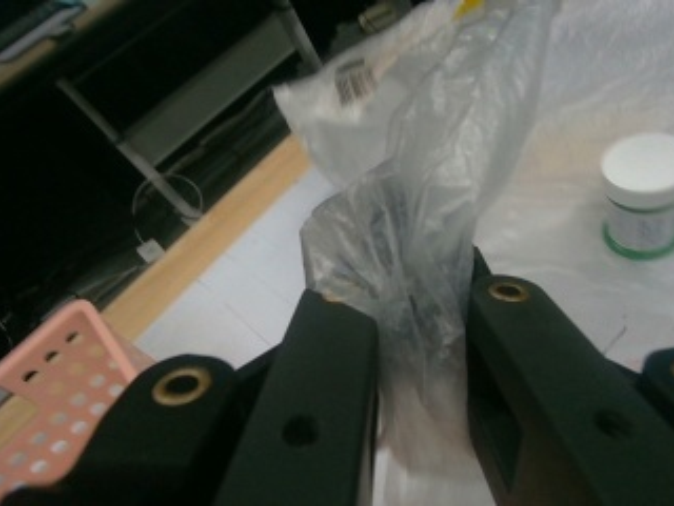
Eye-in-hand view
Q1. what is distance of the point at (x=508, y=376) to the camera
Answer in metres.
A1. roughly 0.063 m

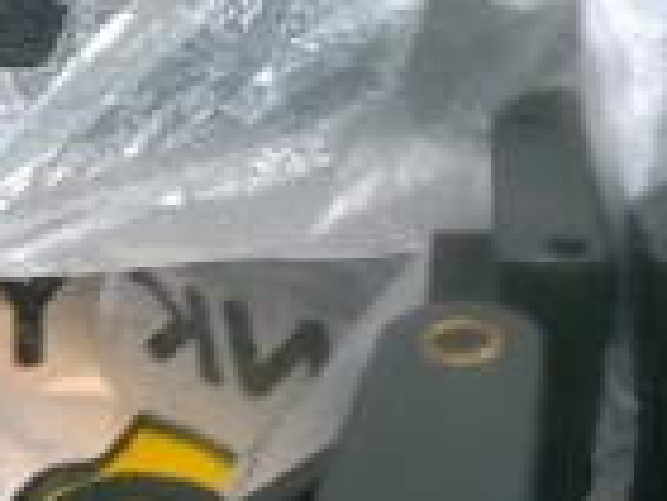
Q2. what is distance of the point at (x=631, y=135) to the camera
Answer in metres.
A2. roughly 0.091 m

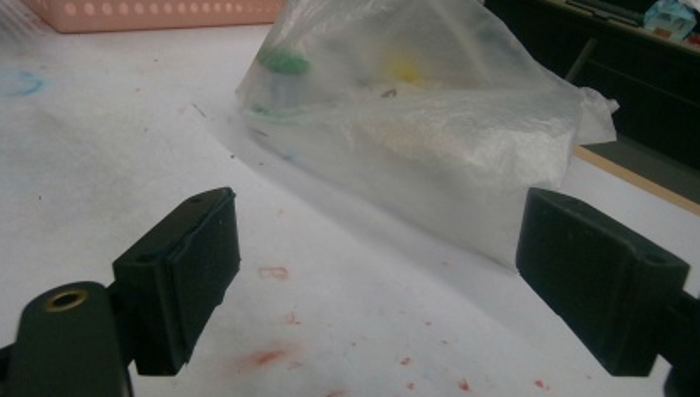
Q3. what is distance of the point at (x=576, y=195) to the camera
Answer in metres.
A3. roughly 0.322 m

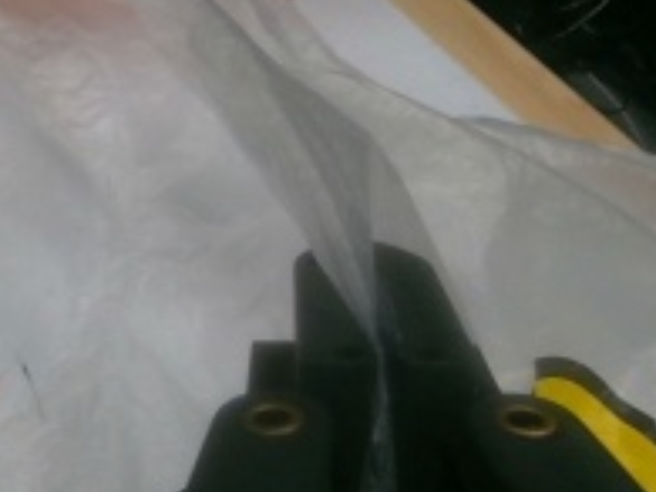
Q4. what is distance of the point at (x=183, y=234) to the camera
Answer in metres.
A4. roughly 0.273 m

